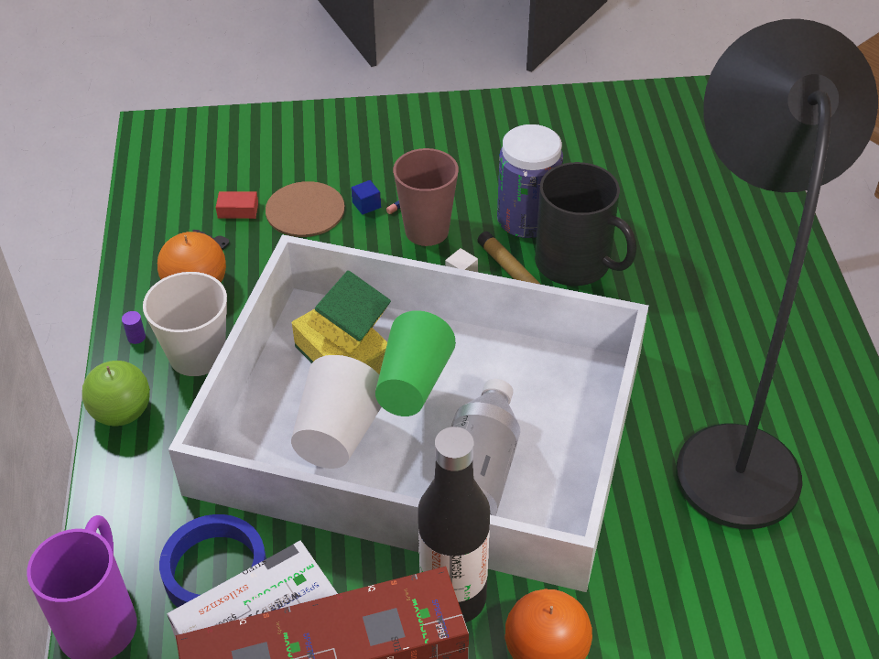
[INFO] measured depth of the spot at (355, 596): 0.92 m.
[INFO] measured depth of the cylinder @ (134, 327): 1.31 m.
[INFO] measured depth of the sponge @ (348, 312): 1.25 m.
